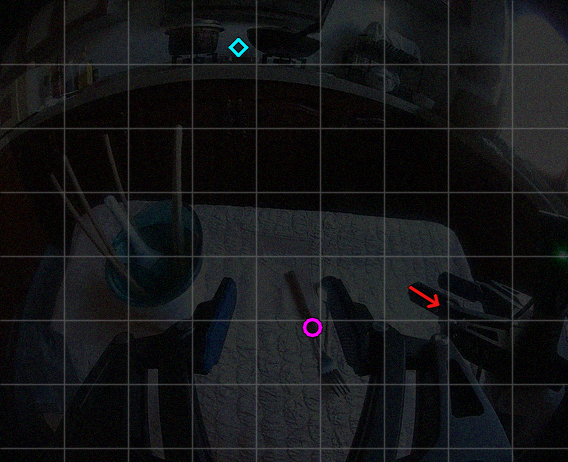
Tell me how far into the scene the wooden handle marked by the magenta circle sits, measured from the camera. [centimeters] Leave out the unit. 28.2
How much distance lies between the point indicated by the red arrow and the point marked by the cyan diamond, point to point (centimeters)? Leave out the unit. 133.2
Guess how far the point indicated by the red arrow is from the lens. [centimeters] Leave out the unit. 13.4
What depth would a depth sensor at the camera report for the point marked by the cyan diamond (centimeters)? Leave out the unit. 85.4
